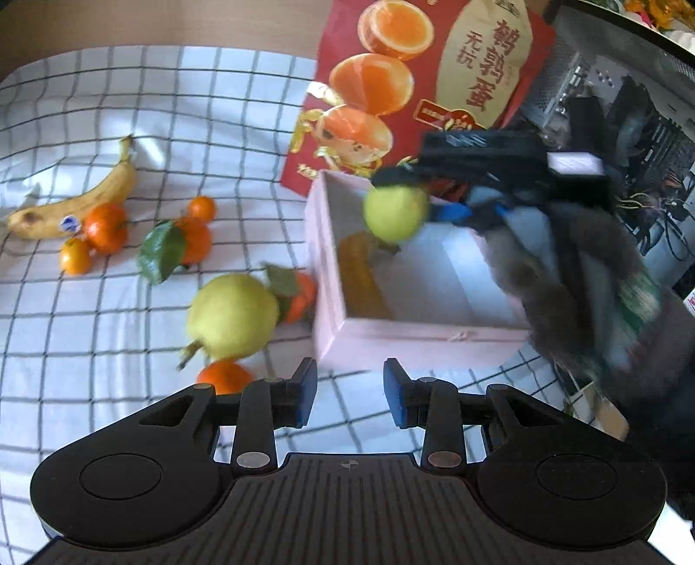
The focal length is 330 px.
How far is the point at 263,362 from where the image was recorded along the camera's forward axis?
9.40 inches

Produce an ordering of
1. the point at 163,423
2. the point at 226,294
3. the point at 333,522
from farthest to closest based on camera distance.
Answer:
the point at 226,294, the point at 163,423, the point at 333,522

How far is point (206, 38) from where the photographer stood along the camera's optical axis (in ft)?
0.882

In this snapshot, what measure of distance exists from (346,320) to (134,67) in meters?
0.382

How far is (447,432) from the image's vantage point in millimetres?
71

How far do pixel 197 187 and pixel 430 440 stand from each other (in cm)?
36.0

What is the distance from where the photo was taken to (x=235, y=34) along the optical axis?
0.279 meters

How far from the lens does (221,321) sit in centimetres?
19.6

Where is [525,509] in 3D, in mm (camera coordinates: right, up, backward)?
(33, -41, -43)

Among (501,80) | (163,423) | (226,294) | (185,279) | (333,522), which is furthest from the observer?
(501,80)

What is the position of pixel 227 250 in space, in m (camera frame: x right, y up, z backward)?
(-0.117, 0.035, -0.301)

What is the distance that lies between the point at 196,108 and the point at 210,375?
0.325 meters

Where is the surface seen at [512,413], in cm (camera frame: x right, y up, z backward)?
(4.3, -3.3, -7.3)

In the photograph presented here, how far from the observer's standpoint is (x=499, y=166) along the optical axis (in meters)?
0.174

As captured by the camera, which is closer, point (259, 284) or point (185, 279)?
point (259, 284)

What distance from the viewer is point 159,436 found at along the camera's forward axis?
6.3cm

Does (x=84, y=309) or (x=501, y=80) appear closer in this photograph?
(x=84, y=309)

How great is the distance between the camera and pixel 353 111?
317mm

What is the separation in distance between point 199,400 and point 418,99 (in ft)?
1.143

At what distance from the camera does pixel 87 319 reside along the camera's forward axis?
20.0 cm

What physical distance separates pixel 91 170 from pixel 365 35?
32.2cm

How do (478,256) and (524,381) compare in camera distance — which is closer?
(524,381)

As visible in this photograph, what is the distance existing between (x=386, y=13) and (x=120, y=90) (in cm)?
31.9
